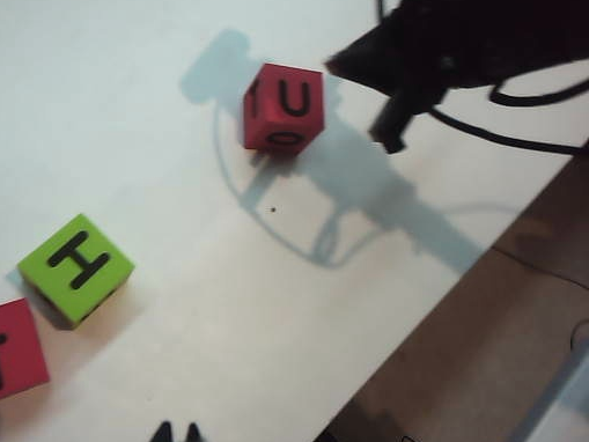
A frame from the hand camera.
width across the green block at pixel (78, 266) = 2 in.
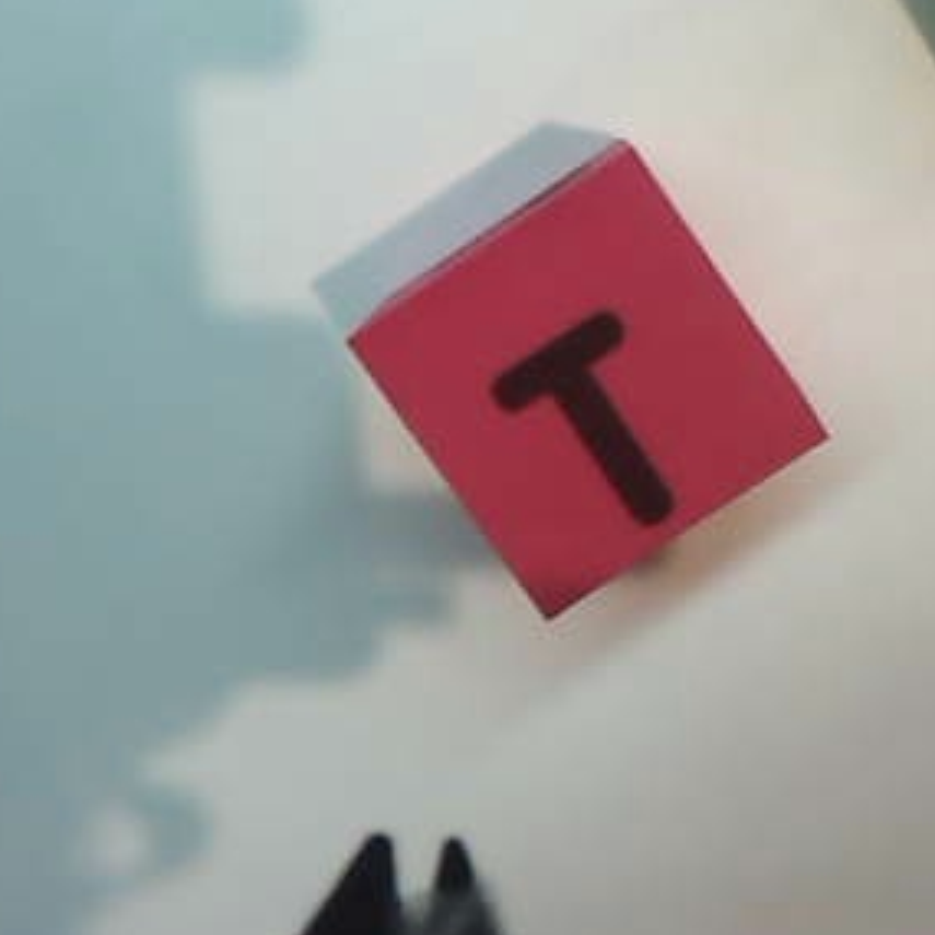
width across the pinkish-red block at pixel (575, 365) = 2 in.
